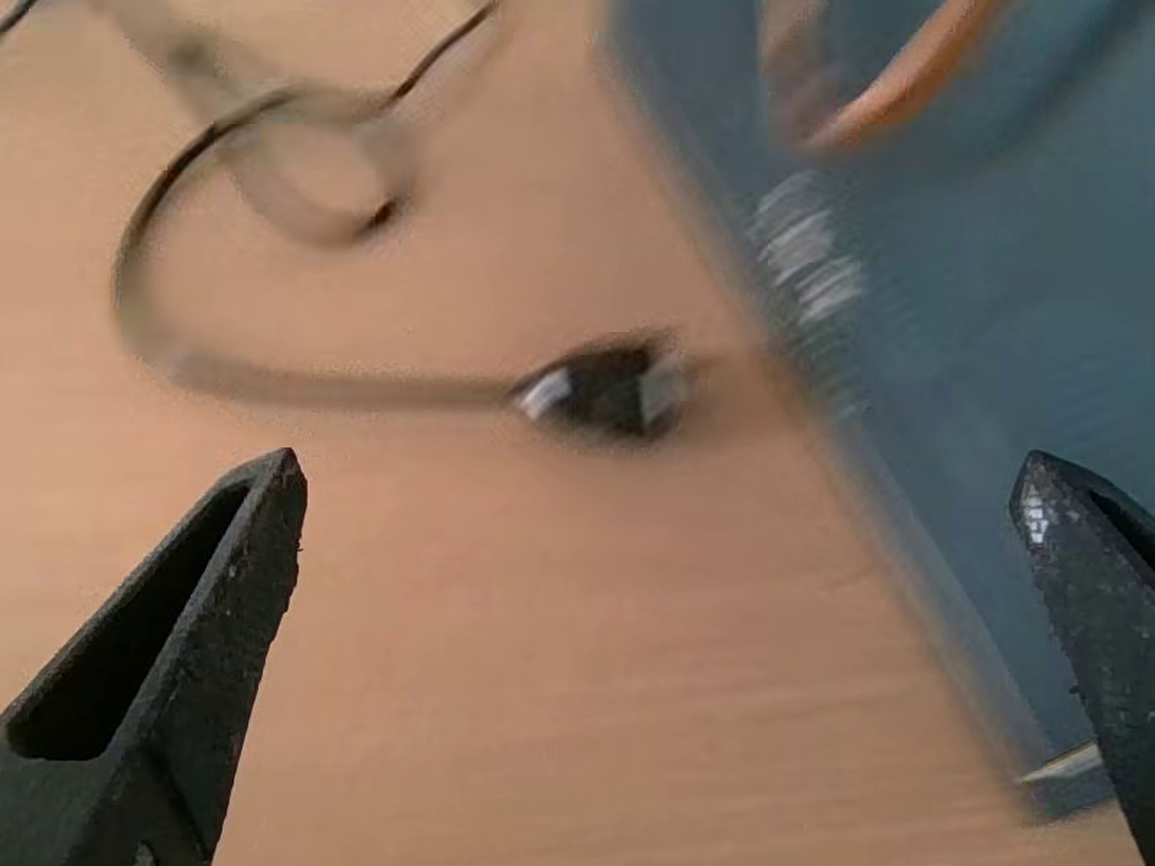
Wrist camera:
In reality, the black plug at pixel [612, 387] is 27 mm wide.
